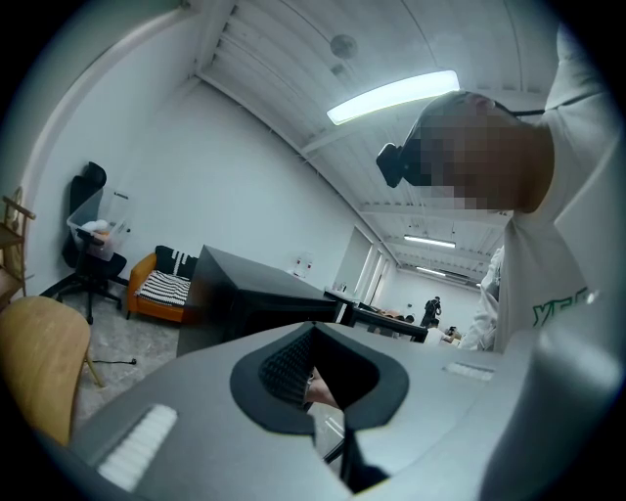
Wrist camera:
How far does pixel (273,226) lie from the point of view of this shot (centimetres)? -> 218
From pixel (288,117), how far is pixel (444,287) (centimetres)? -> 611
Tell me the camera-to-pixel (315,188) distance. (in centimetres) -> 255
